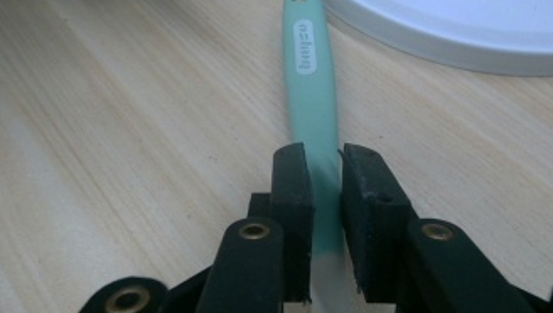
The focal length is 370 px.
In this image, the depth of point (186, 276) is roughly 4.4 in.
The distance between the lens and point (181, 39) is 6.1 in.
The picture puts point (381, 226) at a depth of 2.8 in.
